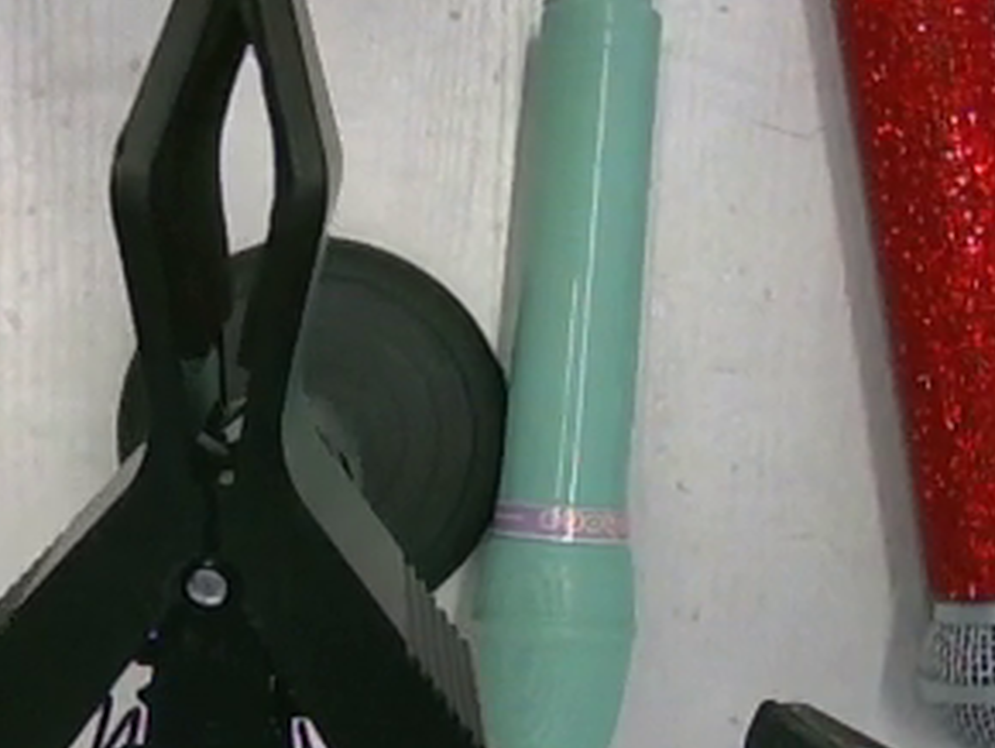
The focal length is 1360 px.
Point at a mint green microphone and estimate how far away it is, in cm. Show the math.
Location: (557, 591)
Edges: (511, 314), (638, 320)
Apparent size = √((638 - 511)² + (320 - 314)²) = 127 px
Physical size ≈ 3.4 cm
Depth = focal length · physical size / apparent size = 1360 · 3.4 / 127 = 36.4 cm
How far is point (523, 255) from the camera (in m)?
0.371
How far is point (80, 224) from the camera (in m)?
0.379
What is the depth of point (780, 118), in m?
0.377
